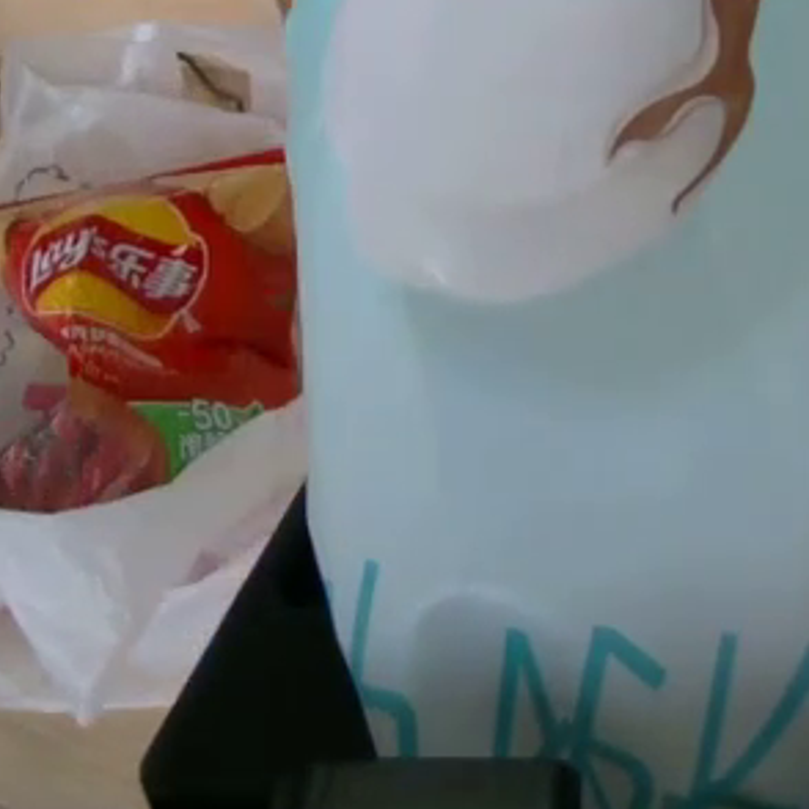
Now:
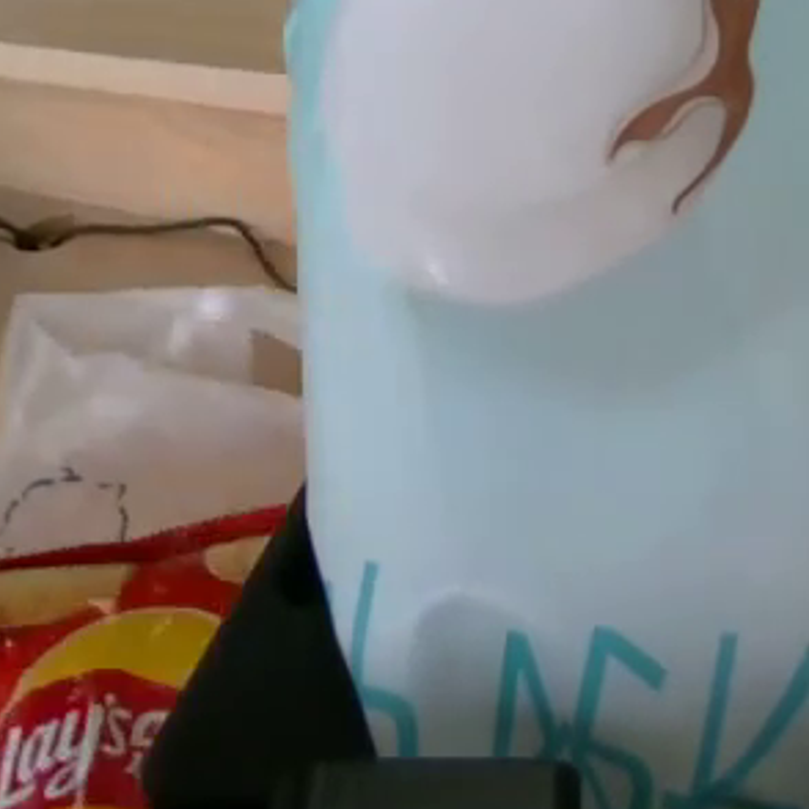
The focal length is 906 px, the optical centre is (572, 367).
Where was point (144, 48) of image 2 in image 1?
out of view
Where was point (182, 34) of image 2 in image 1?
out of view
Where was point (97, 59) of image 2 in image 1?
out of view
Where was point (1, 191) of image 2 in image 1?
out of view
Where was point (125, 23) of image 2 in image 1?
out of view
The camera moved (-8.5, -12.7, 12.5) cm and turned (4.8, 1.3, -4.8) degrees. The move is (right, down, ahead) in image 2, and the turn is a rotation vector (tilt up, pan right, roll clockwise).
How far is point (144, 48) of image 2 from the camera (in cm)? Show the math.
Same point in image 1: out of view, so can't triangulate
Estimated depth ≈ 43.3 cm
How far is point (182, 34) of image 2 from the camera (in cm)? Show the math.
Same point in image 1: out of view, so can't triangulate
Estimated depth ≈ 44.7 cm
